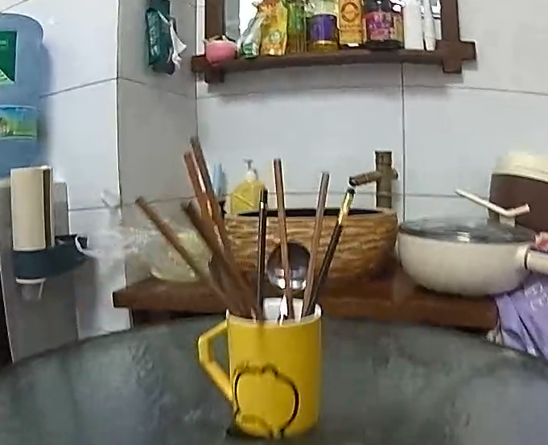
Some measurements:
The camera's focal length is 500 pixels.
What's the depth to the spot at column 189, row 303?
about 0.999 m
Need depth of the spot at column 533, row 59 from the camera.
about 1.183 m
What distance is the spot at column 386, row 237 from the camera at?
about 1.022 m
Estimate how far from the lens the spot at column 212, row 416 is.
about 0.456 m
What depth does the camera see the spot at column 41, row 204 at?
about 0.933 m
